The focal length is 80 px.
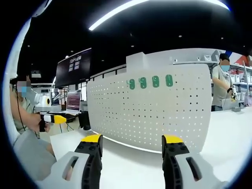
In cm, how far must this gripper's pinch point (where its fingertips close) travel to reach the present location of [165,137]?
4.9

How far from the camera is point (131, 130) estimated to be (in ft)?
1.217

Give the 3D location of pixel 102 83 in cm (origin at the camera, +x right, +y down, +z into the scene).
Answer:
(-16.2, -7.5, 45.9)

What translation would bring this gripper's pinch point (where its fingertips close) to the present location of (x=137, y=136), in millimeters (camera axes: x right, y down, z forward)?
(23, 132, 229)

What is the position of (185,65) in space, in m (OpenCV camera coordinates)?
(0.200, -0.111, 0.238)

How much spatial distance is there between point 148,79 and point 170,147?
0.280m

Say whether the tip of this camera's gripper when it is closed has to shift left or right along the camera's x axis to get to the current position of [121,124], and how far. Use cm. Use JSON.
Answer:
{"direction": "left", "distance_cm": 5.5}

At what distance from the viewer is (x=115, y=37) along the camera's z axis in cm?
210.1

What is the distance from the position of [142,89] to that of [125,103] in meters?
0.107

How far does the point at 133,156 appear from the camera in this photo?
0.297m

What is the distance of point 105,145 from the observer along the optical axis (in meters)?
0.393

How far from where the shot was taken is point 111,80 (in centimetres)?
41.7

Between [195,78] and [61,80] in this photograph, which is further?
[61,80]

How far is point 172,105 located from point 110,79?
324 millimetres

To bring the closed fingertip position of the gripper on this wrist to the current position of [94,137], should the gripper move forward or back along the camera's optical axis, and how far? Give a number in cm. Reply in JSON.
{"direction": "back", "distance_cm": 3.6}

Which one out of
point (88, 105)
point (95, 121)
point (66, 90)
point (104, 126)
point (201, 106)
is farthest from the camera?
point (66, 90)

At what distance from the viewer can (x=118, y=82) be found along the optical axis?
39.4 centimetres

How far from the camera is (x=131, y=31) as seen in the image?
6.111 ft

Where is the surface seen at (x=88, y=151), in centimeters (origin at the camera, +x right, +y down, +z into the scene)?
(-3.8, 5.1, 5.7)

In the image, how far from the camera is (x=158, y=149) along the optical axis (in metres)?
0.302

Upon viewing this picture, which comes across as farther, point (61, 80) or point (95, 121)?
point (61, 80)

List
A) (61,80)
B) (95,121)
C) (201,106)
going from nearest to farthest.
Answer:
(201,106)
(95,121)
(61,80)

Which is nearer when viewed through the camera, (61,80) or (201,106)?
(201,106)

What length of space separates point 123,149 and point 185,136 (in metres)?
0.292

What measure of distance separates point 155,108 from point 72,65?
0.913 meters

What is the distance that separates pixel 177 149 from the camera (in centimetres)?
6.0

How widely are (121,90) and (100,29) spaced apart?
243.5 cm
